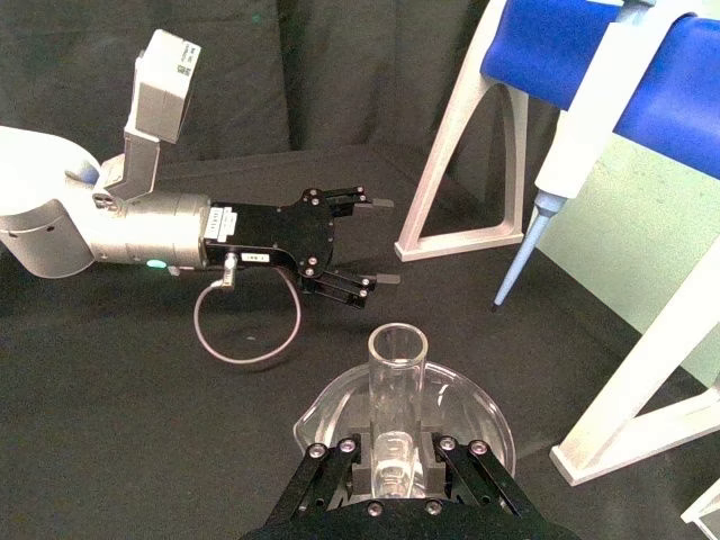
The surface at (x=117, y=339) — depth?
It's roughly 394 mm from the lens.
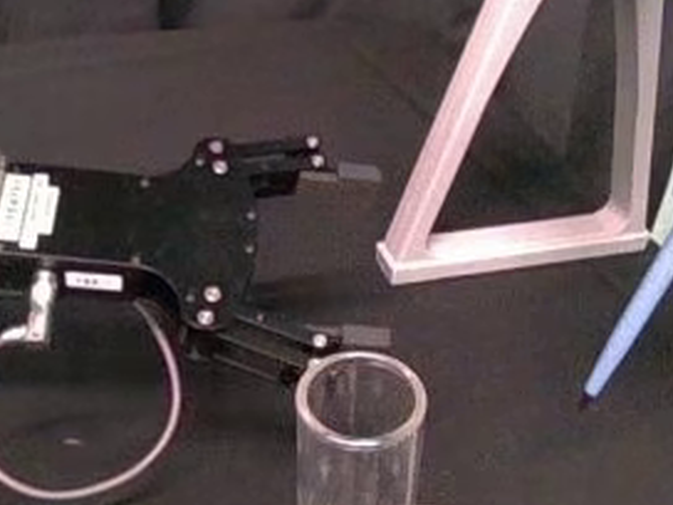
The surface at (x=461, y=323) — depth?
It's roughly 516 mm from the lens.
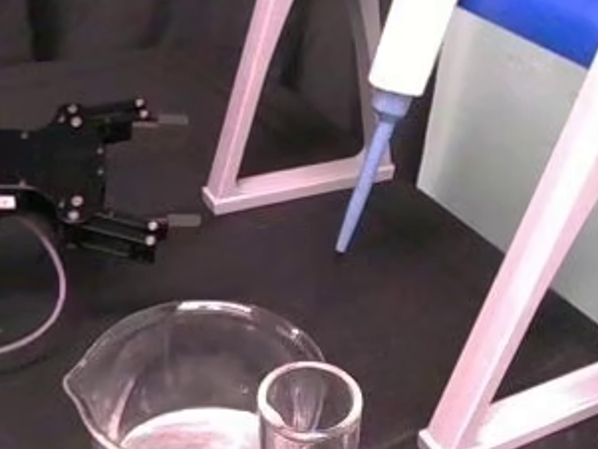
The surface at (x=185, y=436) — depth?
It's roughly 353 mm from the lens.
